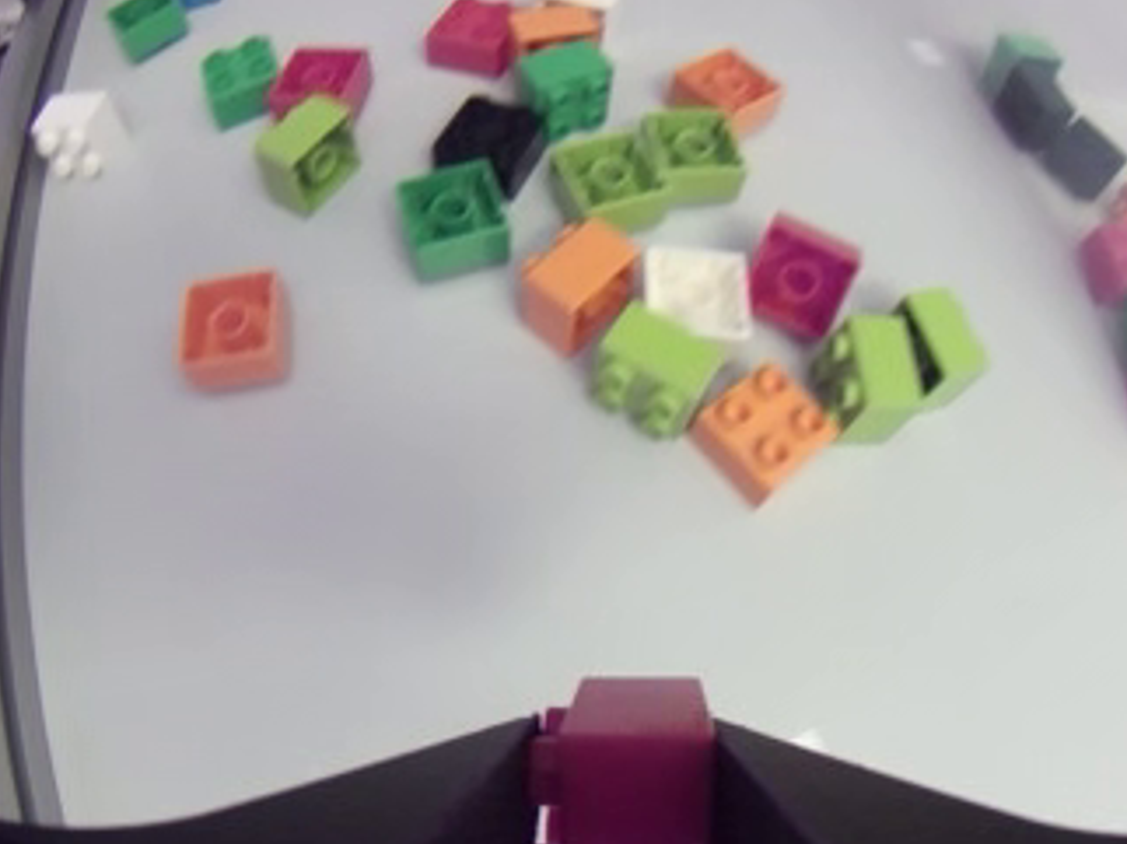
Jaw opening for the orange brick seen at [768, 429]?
Around 3.5 cm.

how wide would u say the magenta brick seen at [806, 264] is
Around 3.1 cm.

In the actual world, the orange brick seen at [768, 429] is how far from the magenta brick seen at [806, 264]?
Around 5.9 cm.

